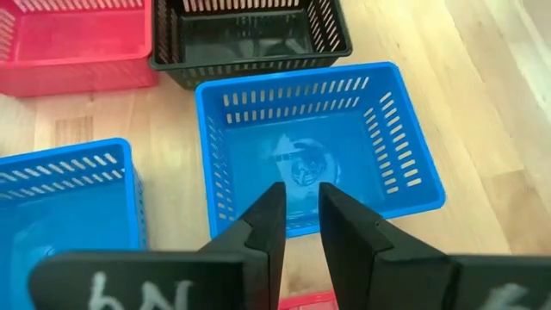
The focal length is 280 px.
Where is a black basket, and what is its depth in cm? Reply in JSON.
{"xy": [222, 39], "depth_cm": 27.0}
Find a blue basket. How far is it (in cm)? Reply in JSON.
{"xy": [306, 127], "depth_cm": 25.0}
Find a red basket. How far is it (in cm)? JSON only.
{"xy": [75, 42], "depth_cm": 25.7}
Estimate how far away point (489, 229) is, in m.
0.225
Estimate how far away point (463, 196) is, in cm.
23.4
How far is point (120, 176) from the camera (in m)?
0.213
